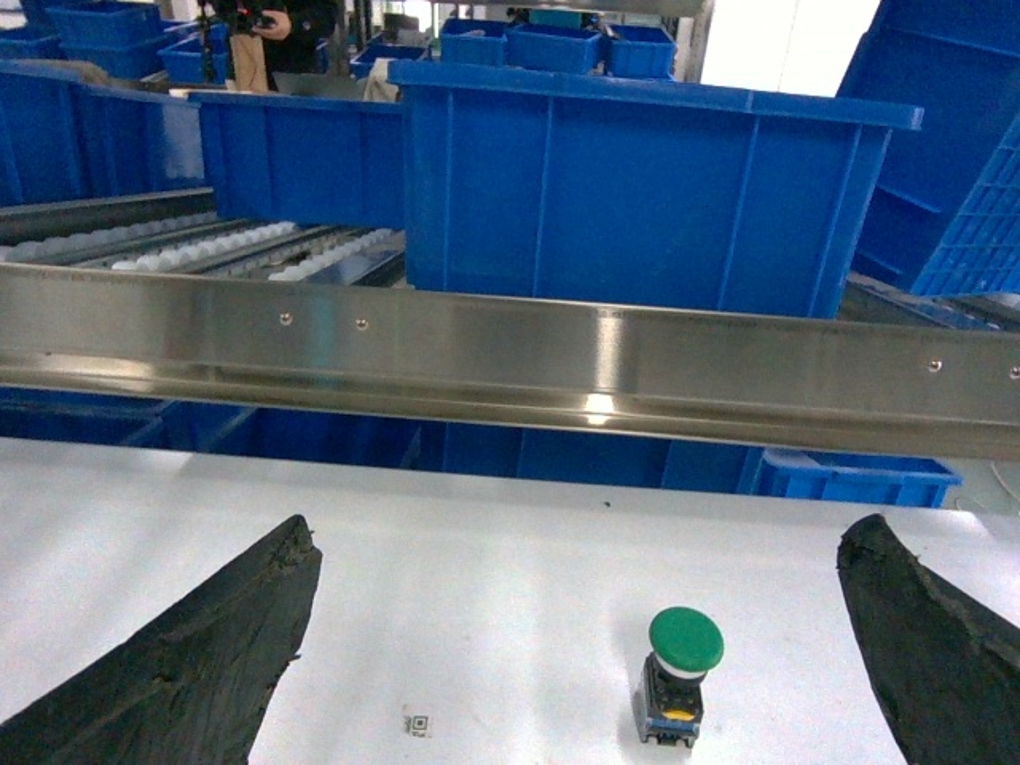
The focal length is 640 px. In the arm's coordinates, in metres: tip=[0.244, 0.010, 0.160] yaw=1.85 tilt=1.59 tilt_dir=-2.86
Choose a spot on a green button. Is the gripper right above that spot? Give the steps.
Green button: at (681, 671)
Where the gripper would land: below the image
Gap right in the image ≈ 0.076 m
Gap up in the image ≈ 0.134 m
Image right, in the arm's axes = (cos(yaw), sin(yaw)) = (cos(1.85), sin(1.85)) = (-0.276, 0.961)
Image up, in the arm's axes = (-sin(yaw), cos(yaw)) = (-0.961, -0.276)
Move = gap right · image right + gap up · image up = 0.076 · (-0.276, 0.961) + 0.134 · (-0.961, -0.276) = (-0.150, 0.036) m
Goal = tip + move = (0.244, 0.010) + (-0.150, 0.036) = (0.094, 0.046) m
Distance to move = √((-0.150)² + 0.036²) = 0.154 m
Lined up (within 0.02 m)? 0.154 ≥ 0.02, so no
